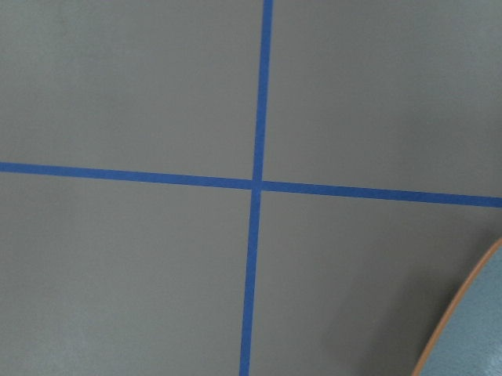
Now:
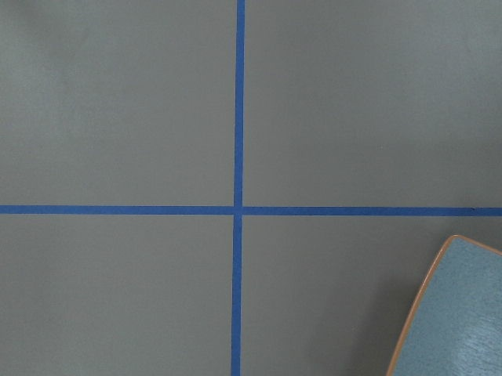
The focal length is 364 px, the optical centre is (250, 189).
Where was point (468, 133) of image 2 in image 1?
out of view
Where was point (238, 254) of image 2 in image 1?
[254, 234]
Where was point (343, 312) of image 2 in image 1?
[364, 302]
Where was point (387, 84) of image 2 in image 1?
[443, 46]
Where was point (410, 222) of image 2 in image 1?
[450, 211]
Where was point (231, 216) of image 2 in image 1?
[249, 191]
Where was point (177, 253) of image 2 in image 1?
[187, 228]
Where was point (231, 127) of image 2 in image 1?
[255, 87]
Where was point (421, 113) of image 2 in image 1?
[479, 84]
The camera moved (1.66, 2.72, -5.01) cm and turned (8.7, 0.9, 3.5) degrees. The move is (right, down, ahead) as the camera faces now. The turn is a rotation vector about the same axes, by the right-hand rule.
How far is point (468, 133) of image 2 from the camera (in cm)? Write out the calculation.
Same point in image 1: out of view, so can't triangulate
Depth ~ 42.9 cm
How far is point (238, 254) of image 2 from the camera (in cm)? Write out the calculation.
Same point in image 1: (254, 234)
Lens distortion: small
Without the rotation = (254, 234) rotated by (-8.7, -0.9, -3.5) degrees = (253, 291)
Disparity in y = 291 - 254 = 37 px
Pixels from centre = 291 - 189 = 102 px
Depth = (focal length * move down - pixels from centre * move ahead) / disparity = (364 * 2.72 - 102 * (-5.01)) / 37 = (990.08 - (-511.02)) / 37 = 1501.1 / 37 = 40.6 cm
